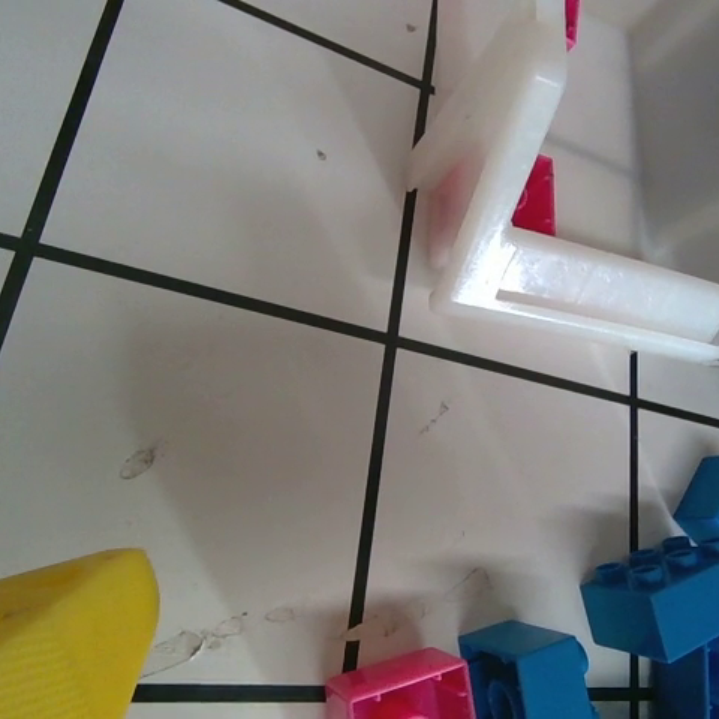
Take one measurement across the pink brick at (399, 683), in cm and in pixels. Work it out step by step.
Physical span ≈ 3.6 cm
Edges: (327, 683), (469, 683)
Span in the image = 469 − 327 = 142 px
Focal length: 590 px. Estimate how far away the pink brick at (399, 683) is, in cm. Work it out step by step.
Depth = focal length × physical span ÷ span in the image = 590 × 3.6 ÷ 142 = 15.0 cm
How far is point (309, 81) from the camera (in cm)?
19.6
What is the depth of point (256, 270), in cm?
17.3
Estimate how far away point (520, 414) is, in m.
0.201
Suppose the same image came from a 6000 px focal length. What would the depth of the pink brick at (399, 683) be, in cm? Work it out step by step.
Depth = focal length × physical span ÷ span in the image = 6000 × 3.6 ÷ 142 = 152.1 cm
